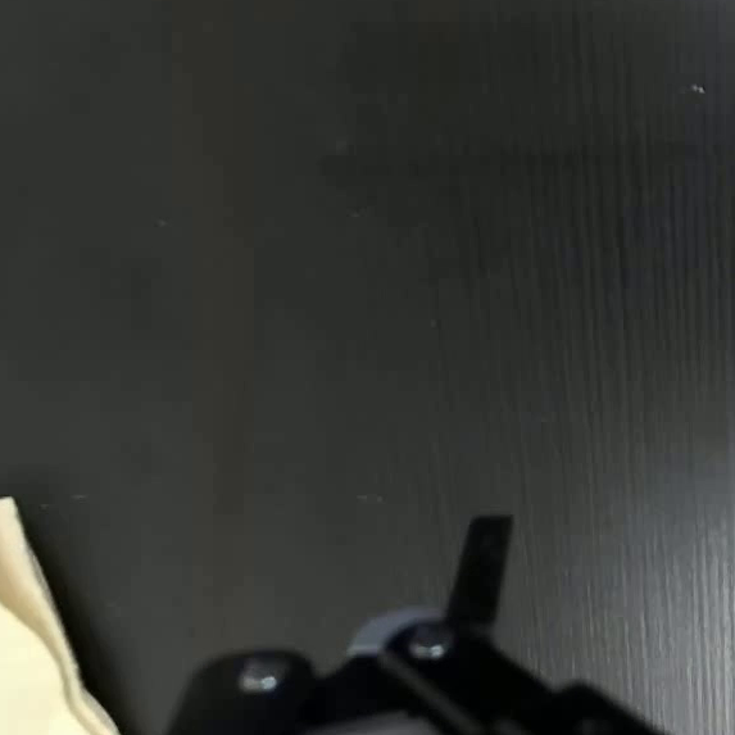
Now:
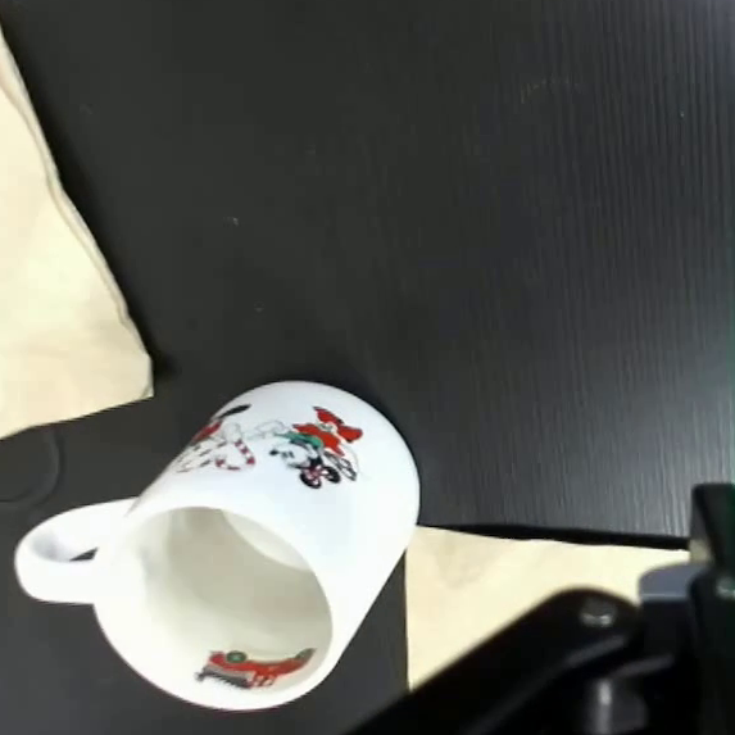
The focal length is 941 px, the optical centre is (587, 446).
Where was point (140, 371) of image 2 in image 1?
out of view
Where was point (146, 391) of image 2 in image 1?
out of view
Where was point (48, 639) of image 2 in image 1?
out of view
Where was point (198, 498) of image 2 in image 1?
out of view
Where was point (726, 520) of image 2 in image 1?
on the gripper
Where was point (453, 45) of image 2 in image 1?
[525, 581]
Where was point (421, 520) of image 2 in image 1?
out of view
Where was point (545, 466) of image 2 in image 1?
out of view
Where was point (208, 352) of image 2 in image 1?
out of view
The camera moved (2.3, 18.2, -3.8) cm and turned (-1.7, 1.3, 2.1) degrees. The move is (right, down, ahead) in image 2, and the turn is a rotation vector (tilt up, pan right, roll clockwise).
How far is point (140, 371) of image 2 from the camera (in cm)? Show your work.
In image 1: out of view, so can't triangulate
Estimated depth ≈ 39.7 cm
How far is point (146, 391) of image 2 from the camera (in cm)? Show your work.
In image 1: out of view, so can't triangulate
Estimated depth ≈ 40.2 cm
